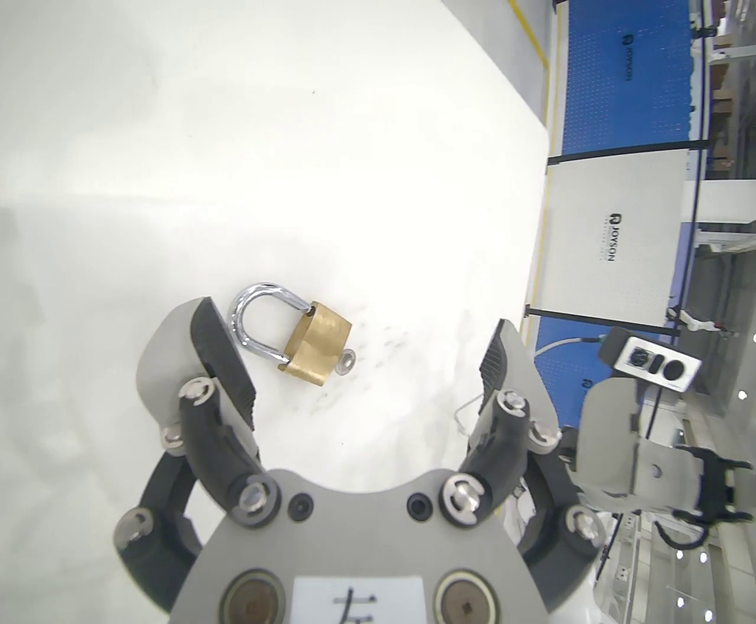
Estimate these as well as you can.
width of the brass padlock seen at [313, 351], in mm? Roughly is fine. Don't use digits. forty-one millimetres
